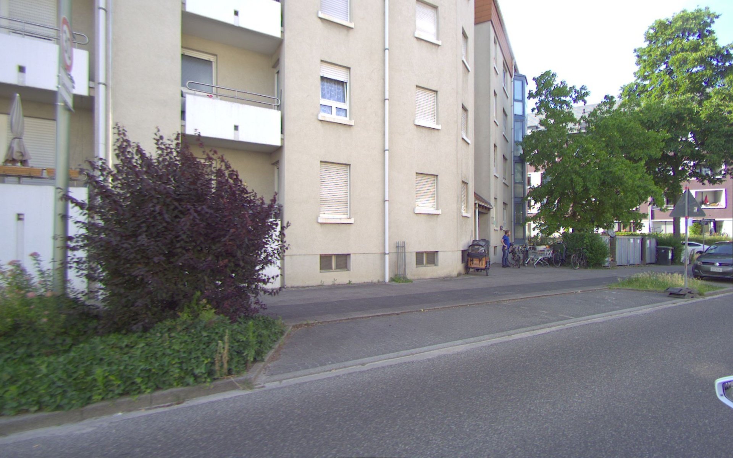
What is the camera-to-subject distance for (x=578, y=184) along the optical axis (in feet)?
63.3

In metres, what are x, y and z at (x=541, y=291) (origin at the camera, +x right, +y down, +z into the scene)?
(4.48, 1.48, 9.78)

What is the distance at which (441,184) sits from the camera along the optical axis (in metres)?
13.0

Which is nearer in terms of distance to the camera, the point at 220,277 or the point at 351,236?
the point at 220,277

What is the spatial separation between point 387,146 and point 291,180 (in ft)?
11.1

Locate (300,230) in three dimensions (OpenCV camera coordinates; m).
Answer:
(-1.88, -0.03, 10.20)

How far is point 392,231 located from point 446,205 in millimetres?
2438

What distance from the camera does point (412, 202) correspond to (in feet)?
40.2

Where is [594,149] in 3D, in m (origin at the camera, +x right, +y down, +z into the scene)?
(12.38, -4.36, 20.60)

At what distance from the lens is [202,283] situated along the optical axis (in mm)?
4480

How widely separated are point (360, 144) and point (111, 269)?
8026mm

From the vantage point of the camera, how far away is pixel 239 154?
415 inches

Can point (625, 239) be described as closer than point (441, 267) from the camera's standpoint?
No

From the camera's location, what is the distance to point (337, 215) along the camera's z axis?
423 inches

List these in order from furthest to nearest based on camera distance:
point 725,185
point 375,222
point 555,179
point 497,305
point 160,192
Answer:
1. point 725,185
2. point 555,179
3. point 375,222
4. point 497,305
5. point 160,192

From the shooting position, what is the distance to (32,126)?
8330mm

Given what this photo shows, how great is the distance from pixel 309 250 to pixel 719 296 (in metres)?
10.6

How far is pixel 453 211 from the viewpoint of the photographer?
13.3m

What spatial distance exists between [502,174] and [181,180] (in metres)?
22.8

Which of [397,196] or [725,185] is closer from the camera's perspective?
[397,196]

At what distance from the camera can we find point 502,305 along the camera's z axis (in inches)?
310

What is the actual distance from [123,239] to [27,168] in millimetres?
5164

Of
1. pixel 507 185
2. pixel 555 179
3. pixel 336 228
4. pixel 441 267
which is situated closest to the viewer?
pixel 336 228
